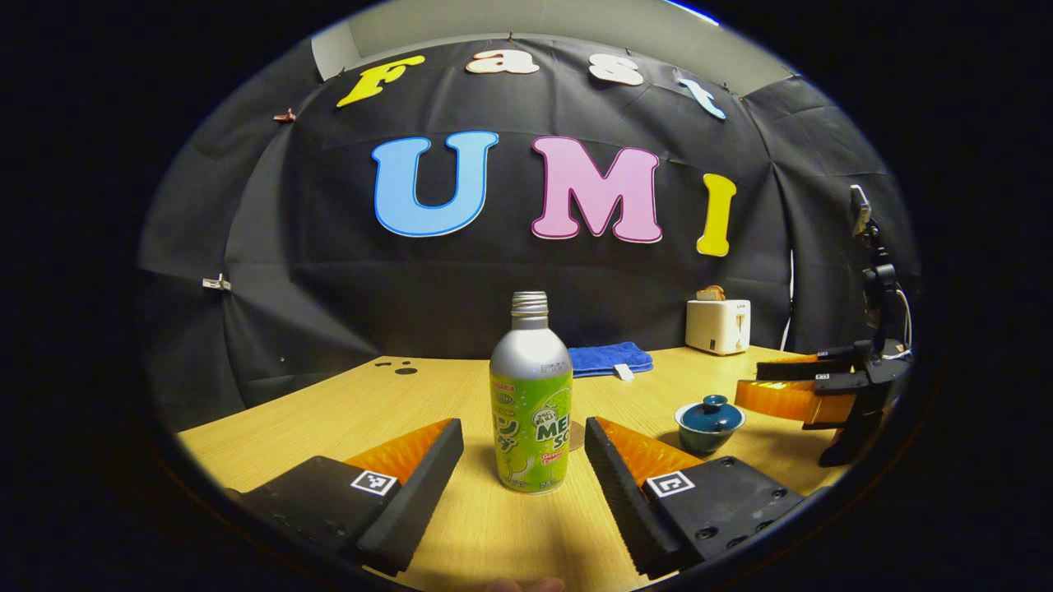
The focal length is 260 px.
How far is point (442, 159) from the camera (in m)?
0.56
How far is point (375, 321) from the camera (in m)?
0.62
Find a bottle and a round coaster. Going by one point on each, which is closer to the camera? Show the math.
Bottle: at (531, 371), depth ≈ 18.7 cm
Round coaster: at (576, 445), depth ≈ 28.7 cm
Depths: 18.7 < 28.7
Closer: bottle
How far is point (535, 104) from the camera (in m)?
0.53
